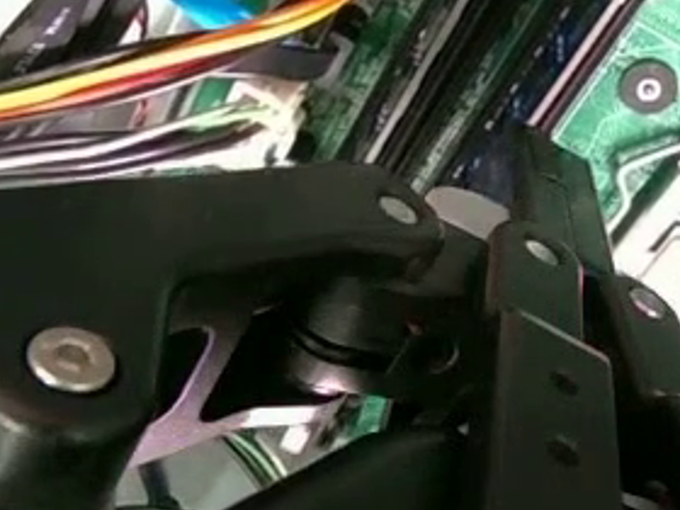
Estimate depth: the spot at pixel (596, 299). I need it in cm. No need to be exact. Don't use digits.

Thirteen centimetres.

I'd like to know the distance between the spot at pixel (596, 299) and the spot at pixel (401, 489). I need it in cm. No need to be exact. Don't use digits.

Six centimetres.

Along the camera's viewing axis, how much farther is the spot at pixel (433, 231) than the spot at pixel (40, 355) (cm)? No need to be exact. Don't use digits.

Four centimetres.

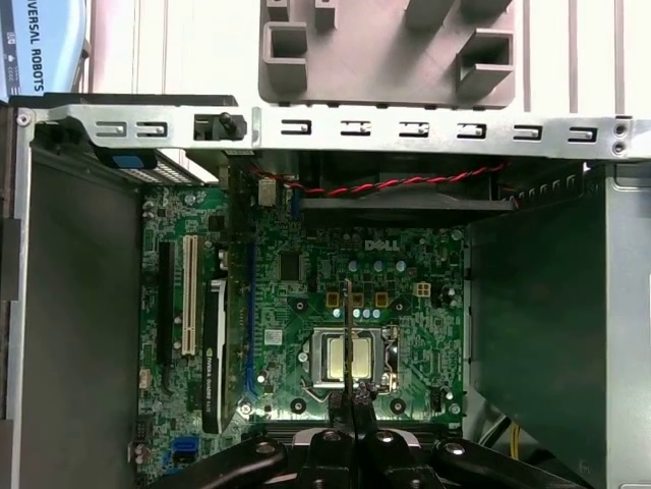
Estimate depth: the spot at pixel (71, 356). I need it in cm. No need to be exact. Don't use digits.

Twenty-one centimetres.

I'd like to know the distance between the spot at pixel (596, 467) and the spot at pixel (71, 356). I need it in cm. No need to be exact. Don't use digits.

Twenty-six centimetres.

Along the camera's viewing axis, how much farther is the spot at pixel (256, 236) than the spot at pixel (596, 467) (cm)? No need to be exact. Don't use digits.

Thirteen centimetres.

